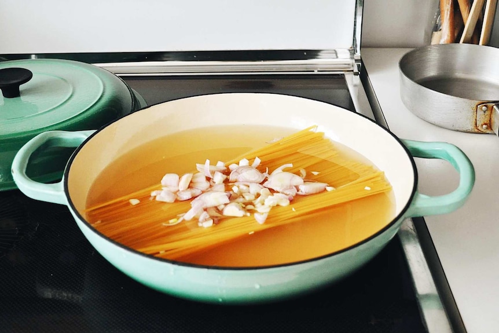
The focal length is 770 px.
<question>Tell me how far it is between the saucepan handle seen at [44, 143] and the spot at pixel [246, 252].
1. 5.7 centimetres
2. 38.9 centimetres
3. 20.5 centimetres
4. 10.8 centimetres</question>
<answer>3</answer>
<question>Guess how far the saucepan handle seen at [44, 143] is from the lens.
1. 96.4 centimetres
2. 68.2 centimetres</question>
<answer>2</answer>
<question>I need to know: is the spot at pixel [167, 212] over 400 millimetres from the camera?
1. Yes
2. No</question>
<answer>1</answer>
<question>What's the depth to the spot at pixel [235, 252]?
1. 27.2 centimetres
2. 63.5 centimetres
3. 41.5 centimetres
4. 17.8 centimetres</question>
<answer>2</answer>
